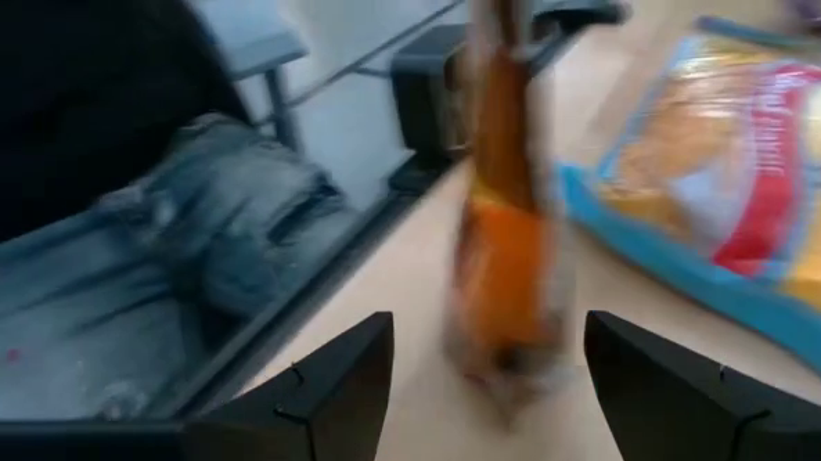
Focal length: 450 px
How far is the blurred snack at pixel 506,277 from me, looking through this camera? 8.2 cm
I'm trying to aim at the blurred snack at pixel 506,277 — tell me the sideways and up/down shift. Right: 0.0 cm, up: 2.3 cm
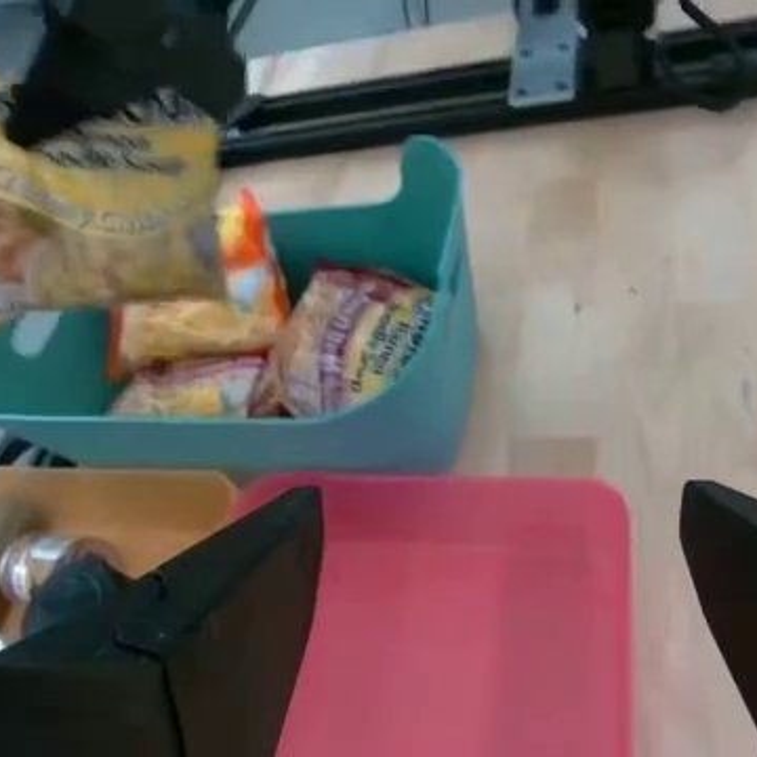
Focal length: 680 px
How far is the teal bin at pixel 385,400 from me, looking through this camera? 28.1 cm
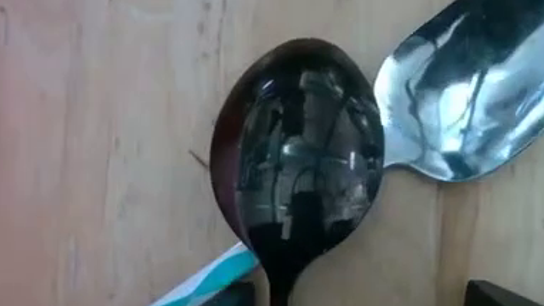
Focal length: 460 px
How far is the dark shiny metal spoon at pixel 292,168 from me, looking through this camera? 8.2 cm
